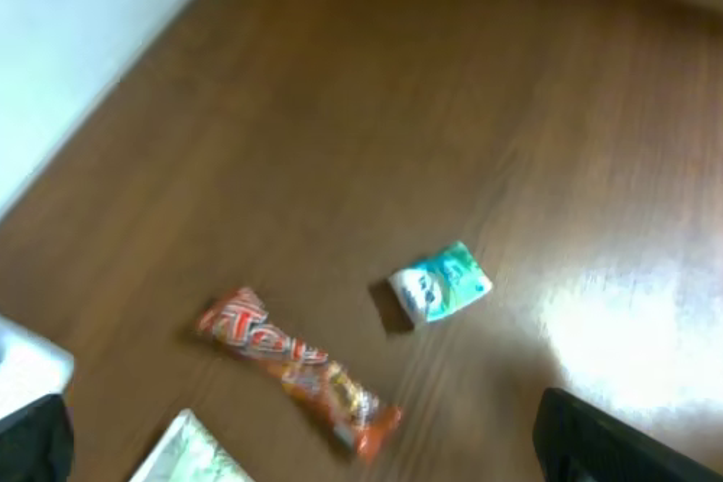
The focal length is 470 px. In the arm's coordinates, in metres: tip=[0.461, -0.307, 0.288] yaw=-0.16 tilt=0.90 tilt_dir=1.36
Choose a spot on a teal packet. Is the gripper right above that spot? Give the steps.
Teal packet: at (444, 281)
Spot straight below the gripper: (273, 459)
Error right in the picture ≈ 0.148 m
Error up in the picture ≈ 0.150 m
Picture right, in the arm's axes = (cos(yaw), sin(yaw)) = (cos(-0.16), sin(-0.16)) = (0.987, -0.159)
Picture up, in the arm's axes = (-sin(yaw), cos(yaw)) = (0.159, 0.987)
Move = error right * picture right + error up * picture up = 0.148 * (0.987, -0.159) + 0.150 * (0.159, 0.987) = (0.170, 0.125) m
New position = tip + move = (0.461, -0.307) + (0.170, 0.125) = (0.631, -0.182) m
Distance to move = sqrt(0.170^2 + 0.125^2) = 0.211 m
Lined up (within 0.02 m)? 0.211 >= 0.02, so no
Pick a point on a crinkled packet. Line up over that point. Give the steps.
Crinkled packet: at (360, 417)
Spot straight below the gripper: (273, 459)
Error right in the picture ≈ 0.069 m
Error up in the picture ≈ 0.032 m
Picture right, in the arm's axes = (cos(yaw), sin(yaw)) = (cos(-0.16), sin(-0.16)) = (0.987, -0.159)
Picture up, in the arm's axes = (-sin(yaw), cos(yaw)) = (0.159, 0.987)
Move = error right * picture right + error up * picture up = 0.069 * (0.987, -0.159) + 0.032 * (0.159, 0.987) = (0.073, 0.021) m
New position = tip + move = (0.461, -0.307) + (0.073, 0.021) = (0.534, -0.286) m
Distance to move = sqrt(0.073^2 + 0.021^2) = 0.076 m
Lined up already (within 0.02 m)? 0.076 >= 0.02, so no
